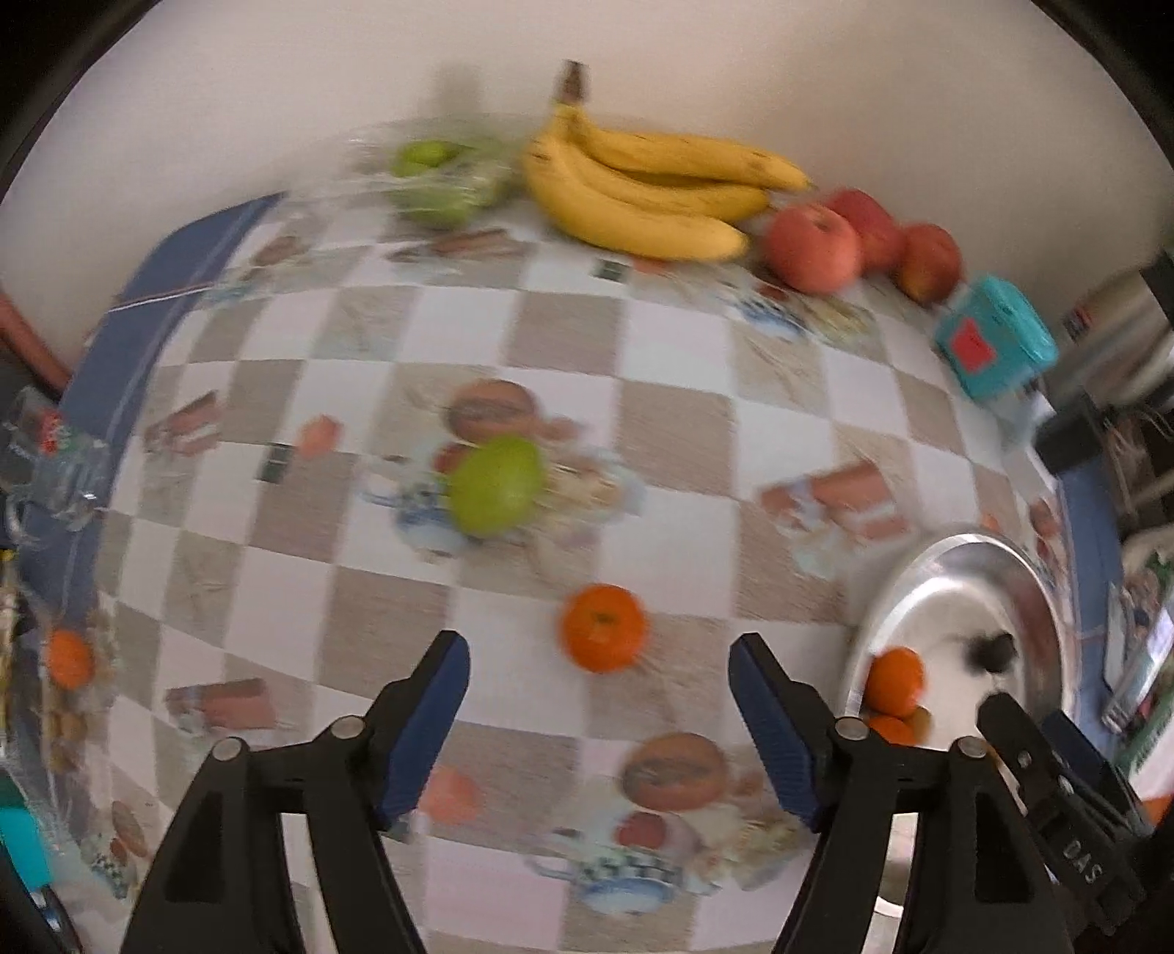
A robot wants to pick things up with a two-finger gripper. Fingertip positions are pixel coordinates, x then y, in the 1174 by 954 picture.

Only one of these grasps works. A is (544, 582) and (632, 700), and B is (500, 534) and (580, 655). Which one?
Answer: A

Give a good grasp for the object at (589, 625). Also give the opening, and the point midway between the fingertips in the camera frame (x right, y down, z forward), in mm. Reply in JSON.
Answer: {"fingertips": [[563, 580], [642, 682]], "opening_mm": 58, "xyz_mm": [4, 51, 195]}

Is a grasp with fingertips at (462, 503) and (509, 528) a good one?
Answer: No

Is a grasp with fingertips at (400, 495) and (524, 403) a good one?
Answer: No

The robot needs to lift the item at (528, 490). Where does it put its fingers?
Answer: [[455, 450], [550, 553]]

